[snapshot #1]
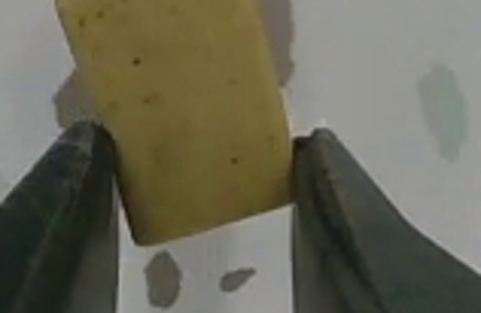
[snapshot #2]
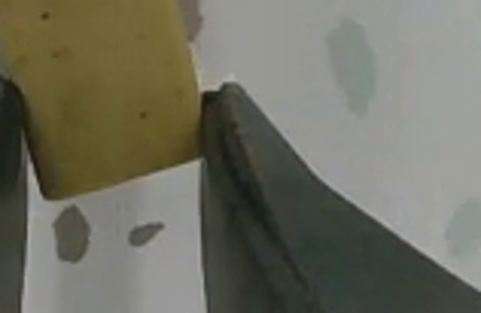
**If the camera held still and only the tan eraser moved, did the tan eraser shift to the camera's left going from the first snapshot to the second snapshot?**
yes

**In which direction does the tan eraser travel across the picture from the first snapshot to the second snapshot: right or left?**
left

